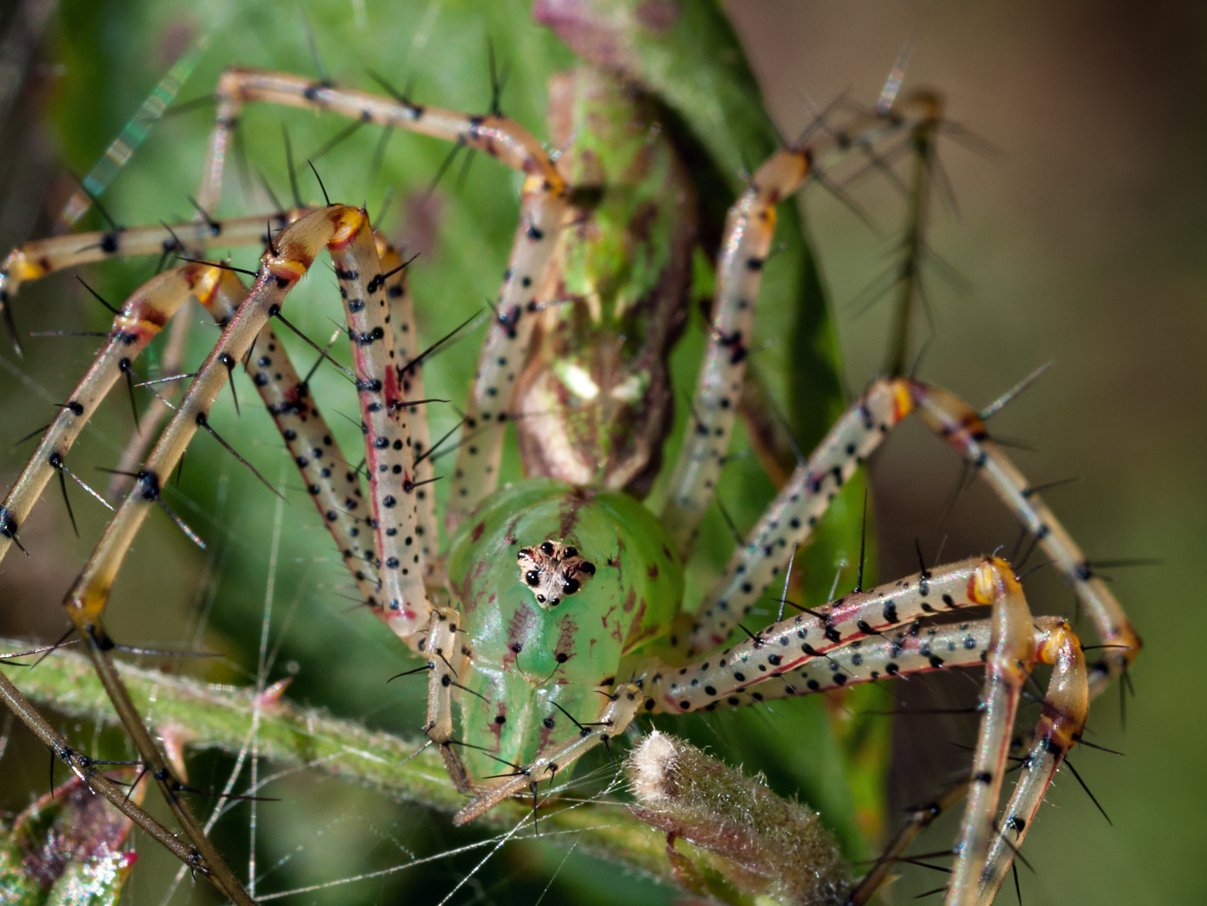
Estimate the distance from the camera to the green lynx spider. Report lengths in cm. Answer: 3.4
